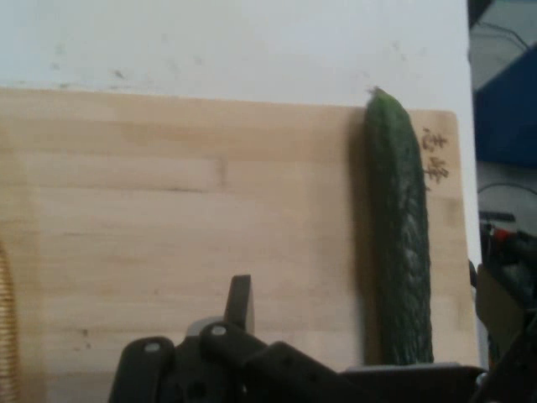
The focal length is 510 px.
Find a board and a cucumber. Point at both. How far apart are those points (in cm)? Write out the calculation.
Board: pixel (138, 199), depth ≈ 35.0 cm
Cucumber: pixel (396, 180), depth ≈ 33.8 cm
Gap in the image plane ≈ 17.5 cm
Depth gap = 35.0 − 33.8 = 1.2 cm
Total distance = √(gap in the image plane² + depth gap²) = √(17.5² + 1.2²) = 17.5 cm
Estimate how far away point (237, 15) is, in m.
0.41
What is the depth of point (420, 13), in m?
0.44
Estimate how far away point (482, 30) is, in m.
1.07
